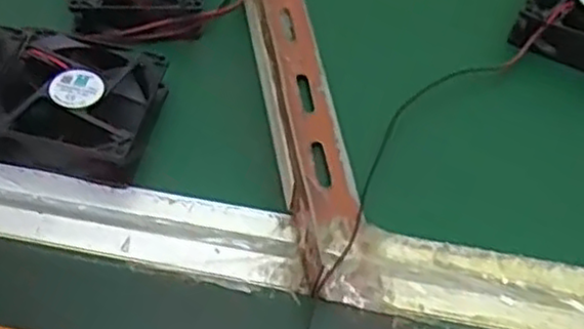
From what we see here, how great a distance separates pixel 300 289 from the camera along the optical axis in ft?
1.163

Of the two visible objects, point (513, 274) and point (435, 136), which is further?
point (435, 136)

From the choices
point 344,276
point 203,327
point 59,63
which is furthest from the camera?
point 203,327

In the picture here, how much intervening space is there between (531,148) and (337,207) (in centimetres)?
19.9

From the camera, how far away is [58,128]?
379 millimetres

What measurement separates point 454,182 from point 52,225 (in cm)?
29.3

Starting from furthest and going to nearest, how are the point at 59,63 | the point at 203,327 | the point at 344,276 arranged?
the point at 203,327, the point at 59,63, the point at 344,276

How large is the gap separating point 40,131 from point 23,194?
0.110 ft

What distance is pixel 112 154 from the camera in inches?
14.22

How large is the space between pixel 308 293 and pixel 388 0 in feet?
0.793

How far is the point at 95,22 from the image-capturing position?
1.411 ft

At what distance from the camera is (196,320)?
489mm

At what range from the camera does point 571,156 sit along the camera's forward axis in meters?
0.526

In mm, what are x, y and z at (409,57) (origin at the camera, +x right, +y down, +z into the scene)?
(76, -70, 501)

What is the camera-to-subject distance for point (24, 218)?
1.169 feet

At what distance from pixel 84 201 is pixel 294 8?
18.9 centimetres

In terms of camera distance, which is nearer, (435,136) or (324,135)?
(324,135)

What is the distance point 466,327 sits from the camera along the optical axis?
35.5 centimetres

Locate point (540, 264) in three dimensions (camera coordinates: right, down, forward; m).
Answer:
(0.120, 0.049, 0.380)

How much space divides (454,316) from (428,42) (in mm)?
214

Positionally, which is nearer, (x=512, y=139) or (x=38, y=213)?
(x=38, y=213)

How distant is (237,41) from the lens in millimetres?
481

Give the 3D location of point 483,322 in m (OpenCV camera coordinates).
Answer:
(0.087, 0.073, 0.358)
